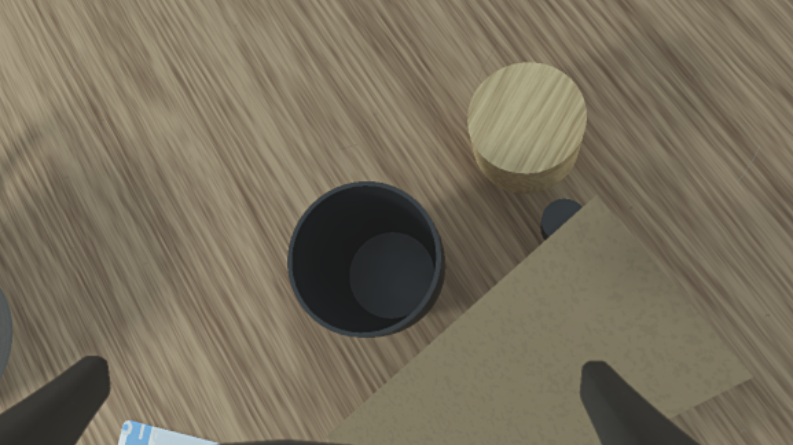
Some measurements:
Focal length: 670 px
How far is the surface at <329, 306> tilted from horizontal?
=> 84 deg
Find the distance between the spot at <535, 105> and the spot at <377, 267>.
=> 101 mm
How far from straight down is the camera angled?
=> 15 deg
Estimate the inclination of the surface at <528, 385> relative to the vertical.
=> 47 deg
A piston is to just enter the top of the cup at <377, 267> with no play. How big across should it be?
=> 56 mm
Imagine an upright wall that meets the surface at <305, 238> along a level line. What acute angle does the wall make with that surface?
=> 2 deg
